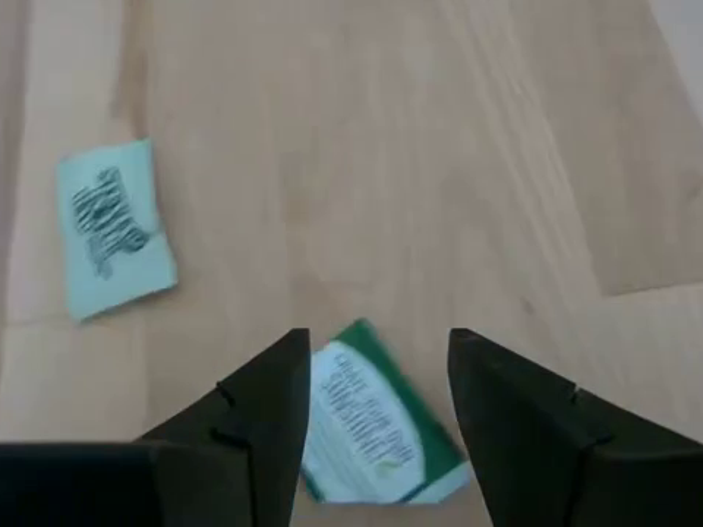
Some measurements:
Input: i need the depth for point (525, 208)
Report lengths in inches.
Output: 6.1 in
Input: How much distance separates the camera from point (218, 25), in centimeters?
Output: 18.3 cm
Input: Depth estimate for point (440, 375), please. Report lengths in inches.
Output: 5.4 in
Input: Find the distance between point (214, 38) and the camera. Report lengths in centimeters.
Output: 18.1 cm
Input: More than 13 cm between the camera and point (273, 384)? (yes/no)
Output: no
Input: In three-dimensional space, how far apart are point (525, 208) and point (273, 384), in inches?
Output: 4.3 in
